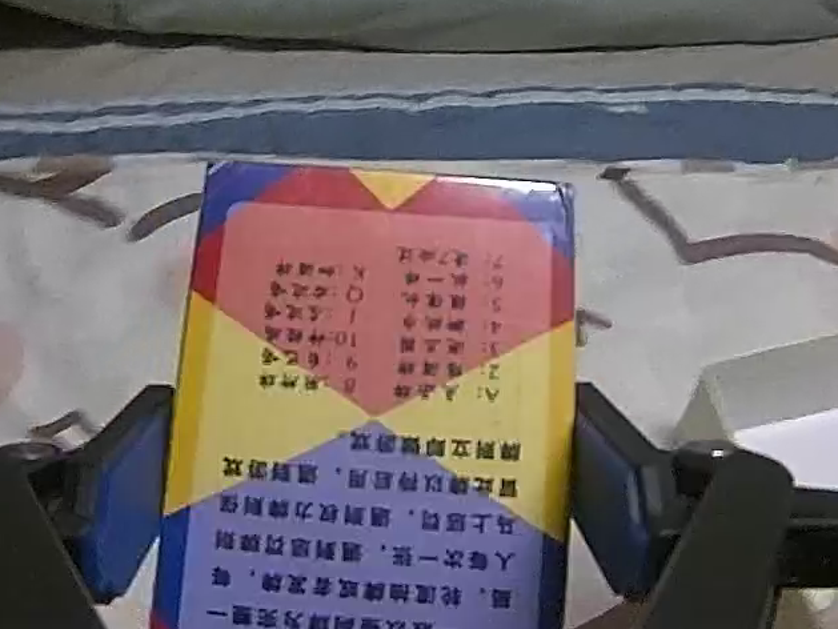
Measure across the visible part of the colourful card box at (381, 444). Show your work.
Actual span: about 5.5 cm
Endpoints: (171, 433), (569, 455)
Span in pixels = sqrt((569 - 171)^2 + (455 - 433)^2) = 399 px
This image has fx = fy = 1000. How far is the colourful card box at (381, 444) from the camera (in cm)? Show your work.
Distance from the camera = focal length * actual span / span in pixels = 1000 * 5.5 / 399 = 13.8 cm
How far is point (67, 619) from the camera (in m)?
0.071
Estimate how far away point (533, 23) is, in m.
0.689
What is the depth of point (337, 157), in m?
0.520
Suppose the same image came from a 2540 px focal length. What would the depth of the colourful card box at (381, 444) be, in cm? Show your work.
Distance from the camera = focal length * actual span / span in pixels = 2540 * 5.5 / 399 = 35.0 cm
